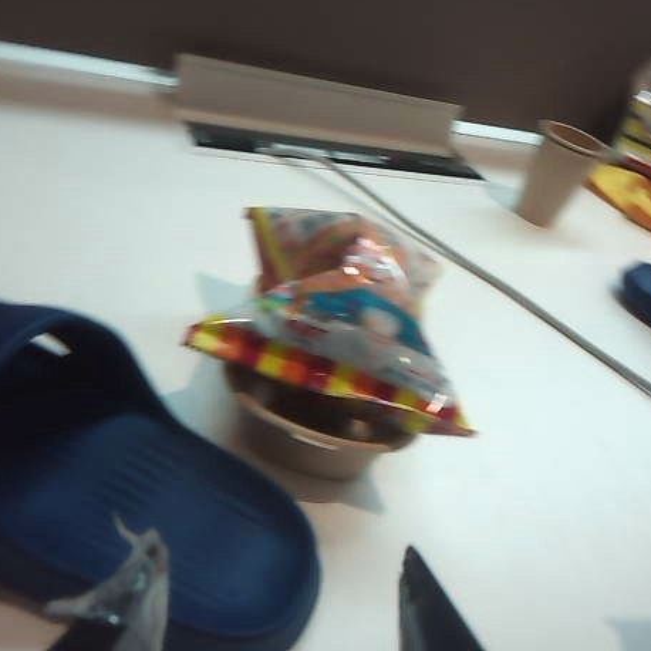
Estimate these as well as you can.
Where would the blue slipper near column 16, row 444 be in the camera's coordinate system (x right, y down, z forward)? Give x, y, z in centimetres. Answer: (-14.7, 5.9, 29.1)
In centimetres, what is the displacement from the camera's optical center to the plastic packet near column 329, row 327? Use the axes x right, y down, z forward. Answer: (-0.7, 0.8, 31.0)
